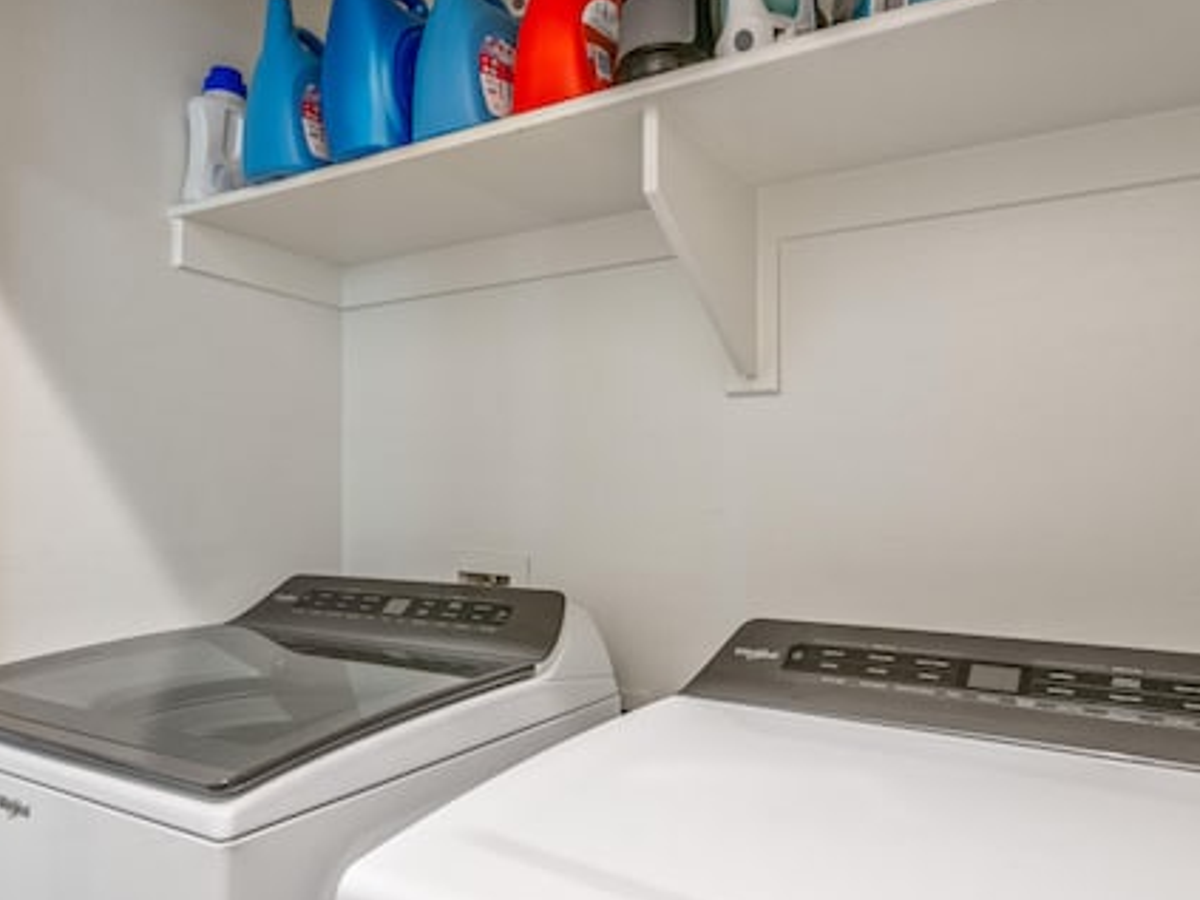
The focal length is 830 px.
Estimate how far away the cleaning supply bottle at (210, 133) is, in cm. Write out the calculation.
Edge pixels: (217, 64), (211, 196)
Actual size ≈ 25.4 cm
Size in pixels = sqrt((217 - 211)^2 + (196 - 64)^2) = 132 px
Distance = focal length * actual size / size in pixels = 830 * 25.4 / 132 = 159.7 cm
